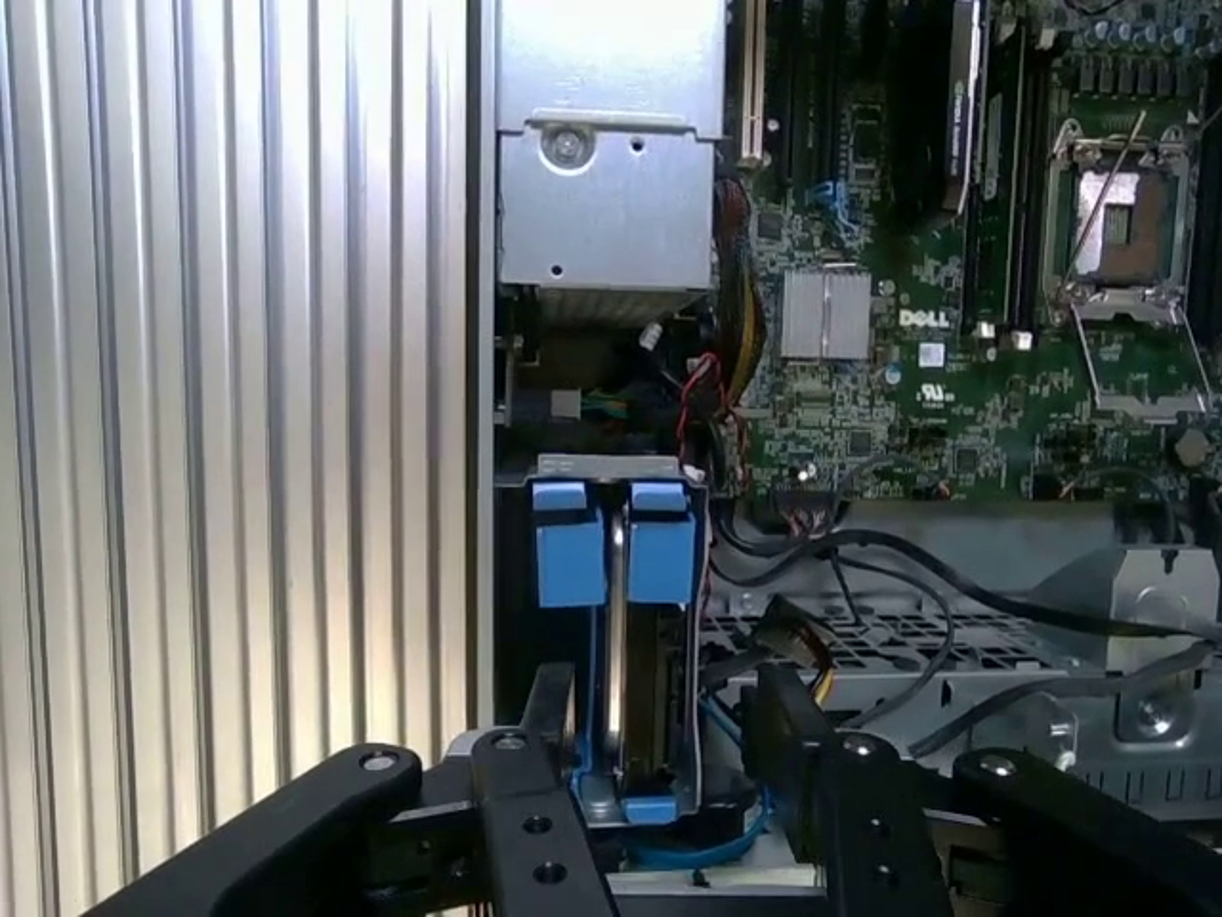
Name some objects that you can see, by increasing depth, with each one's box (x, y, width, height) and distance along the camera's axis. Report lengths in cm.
1. silver metal power supply: [496, 0, 230, 327]; 21.6 cm
2. blue cable: [628, 697, 143, 174]; 24.7 cm
3. black cable: [909, 642, 305, 116]; 29.6 cm
4. black cable: [701, 422, 28, 67]; 31.6 cm
5. black cable: [840, 558, 115, 170]; 31.9 cm
6. blue cable: [808, 181, 53, 64]; 36.2 cm
7. black cable: [831, 455, 108, 65]; 38.0 cm
8. corrugated metal panel: [0, 0, 477, 917]; 38.1 cm
9. black cable: [712, 502, 96, 56]; 38.6 cm
10. green motherboard: [743, 23, 473, 478]; 38.9 cm

